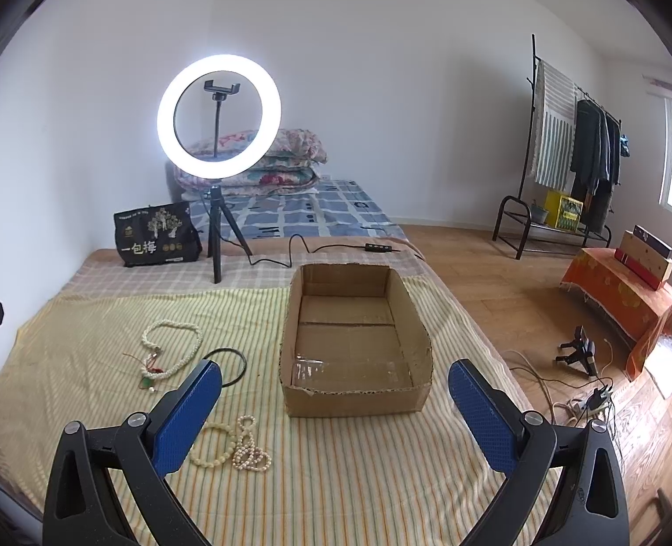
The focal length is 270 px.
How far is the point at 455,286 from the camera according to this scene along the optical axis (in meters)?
1.183

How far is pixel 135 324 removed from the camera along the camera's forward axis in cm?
38.0

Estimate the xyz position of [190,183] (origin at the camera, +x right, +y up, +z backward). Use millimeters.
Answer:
(-690, 431, -1110)

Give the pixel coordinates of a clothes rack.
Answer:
[574, 134]

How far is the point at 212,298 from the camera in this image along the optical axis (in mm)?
464

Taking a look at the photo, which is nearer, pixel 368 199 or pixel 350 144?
pixel 368 199

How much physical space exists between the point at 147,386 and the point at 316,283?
1.062 ft

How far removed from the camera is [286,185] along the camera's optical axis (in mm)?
1235

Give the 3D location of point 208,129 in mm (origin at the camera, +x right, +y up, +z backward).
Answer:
(-805, 920, -1408)

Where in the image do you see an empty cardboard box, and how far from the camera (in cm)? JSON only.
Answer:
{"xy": [355, 338], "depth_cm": 39.2}

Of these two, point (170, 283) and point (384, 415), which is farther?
point (170, 283)

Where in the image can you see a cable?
[290,250]

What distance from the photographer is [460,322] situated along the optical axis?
0.436 m

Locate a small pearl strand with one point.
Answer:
(249,450)

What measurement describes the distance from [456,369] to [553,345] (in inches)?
44.58

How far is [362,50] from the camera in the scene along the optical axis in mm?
1274

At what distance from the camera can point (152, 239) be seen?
551mm

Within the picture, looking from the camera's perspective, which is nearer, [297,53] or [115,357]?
[115,357]

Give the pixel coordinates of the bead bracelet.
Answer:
[212, 446]

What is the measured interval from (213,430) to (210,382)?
22.1cm

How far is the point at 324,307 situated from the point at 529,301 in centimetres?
117.3

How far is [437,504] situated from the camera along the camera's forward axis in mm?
179
